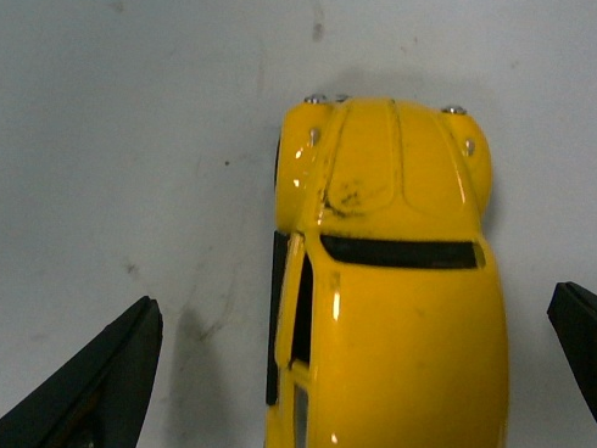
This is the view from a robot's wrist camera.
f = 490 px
Distance, please: fingertips to the toy at (386, 375).
24 mm
